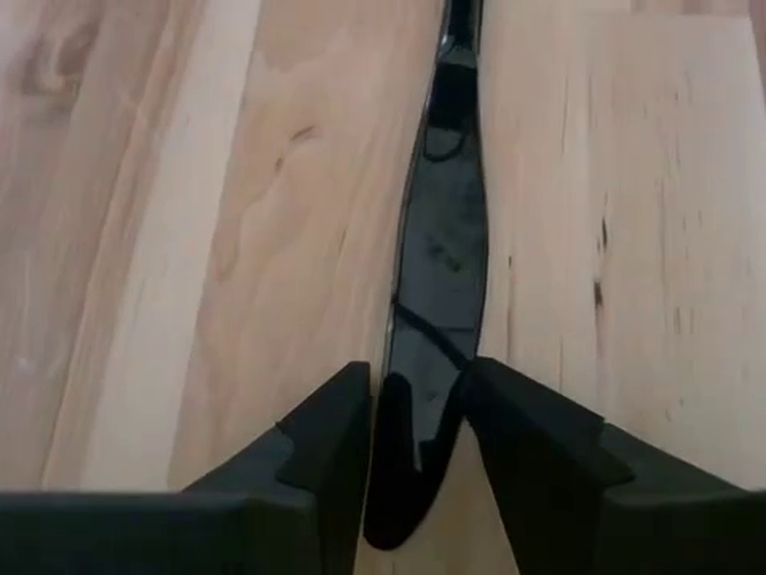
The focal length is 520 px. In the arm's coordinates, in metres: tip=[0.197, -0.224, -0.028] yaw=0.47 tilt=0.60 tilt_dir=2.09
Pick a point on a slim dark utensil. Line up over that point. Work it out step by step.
Slim dark utensil: at (439, 240)
Spot straight below the gripper: (424, 383)
Gap right in the picture ≈ 0.003 m
Gap up in the picture ≈ 0.024 m
Picture right, in the arm's axes = (cos(yaw), sin(yaw)) = (cos(0.47), sin(0.47)) = (0.892, 0.453)
Picture up, in the arm's axes = (-sin(yaw), cos(yaw)) = (-0.453, 0.892)
Move = gap right × picture right + gap up × picture up = 0.003 × (0.892, 0.453) + 0.024 × (-0.453, 0.892) = (-0.008, 0.023) m
New position = tip + move = (0.197, -0.224) + (-0.008, 0.023) = (0.189, -0.201) m
Length of the move = √((-0.008)² + 0.023²) = 0.024 m
Lined up to begin with (within 0.02 m)? 0.024 ≥ 0.02, so no
